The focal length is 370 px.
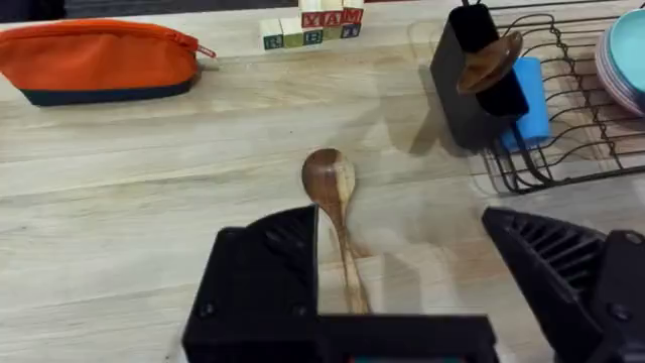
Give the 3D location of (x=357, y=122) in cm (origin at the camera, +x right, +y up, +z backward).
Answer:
(5.4, 8.9, -52.3)

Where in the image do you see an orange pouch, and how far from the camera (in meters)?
(96, 61), 0.450 meters

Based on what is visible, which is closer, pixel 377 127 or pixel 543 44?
pixel 377 127

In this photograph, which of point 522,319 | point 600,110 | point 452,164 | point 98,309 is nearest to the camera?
point 98,309

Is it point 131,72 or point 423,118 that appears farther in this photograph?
point 423,118

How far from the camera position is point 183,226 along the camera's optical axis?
1.492ft

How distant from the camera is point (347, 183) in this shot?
477mm

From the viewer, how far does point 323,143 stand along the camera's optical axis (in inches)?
19.98

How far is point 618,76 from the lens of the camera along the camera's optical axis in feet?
1.679

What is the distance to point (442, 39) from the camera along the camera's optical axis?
18.30 inches

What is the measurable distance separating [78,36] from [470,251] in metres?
0.546

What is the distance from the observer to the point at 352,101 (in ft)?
1.753

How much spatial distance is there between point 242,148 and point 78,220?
0.217 meters

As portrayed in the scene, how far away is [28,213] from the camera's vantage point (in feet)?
1.460

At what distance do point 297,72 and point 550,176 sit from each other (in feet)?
1.267

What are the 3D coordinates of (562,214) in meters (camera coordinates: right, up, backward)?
(0.332, -0.040, -0.501)

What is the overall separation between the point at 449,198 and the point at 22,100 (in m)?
0.590

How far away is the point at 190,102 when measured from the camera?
20.18 inches
